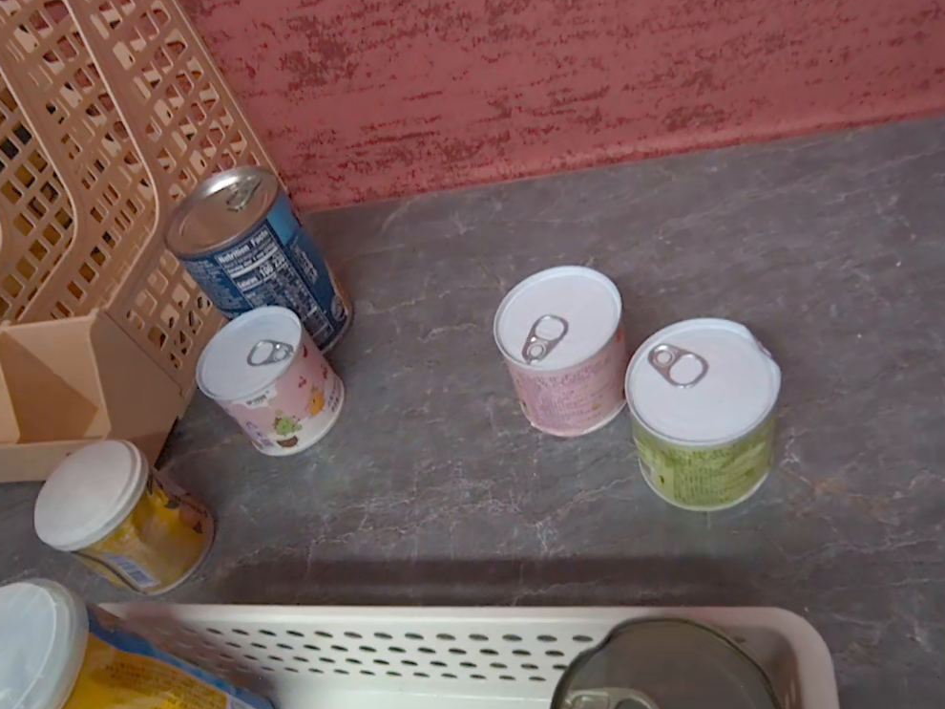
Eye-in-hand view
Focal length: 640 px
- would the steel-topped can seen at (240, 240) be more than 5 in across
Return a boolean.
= False
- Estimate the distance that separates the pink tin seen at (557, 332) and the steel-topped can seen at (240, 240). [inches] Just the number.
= 8.5
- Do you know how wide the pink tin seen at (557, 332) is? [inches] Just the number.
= 2.6
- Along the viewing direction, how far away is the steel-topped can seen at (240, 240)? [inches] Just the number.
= 16.2
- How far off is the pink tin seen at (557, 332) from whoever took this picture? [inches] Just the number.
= 14.5
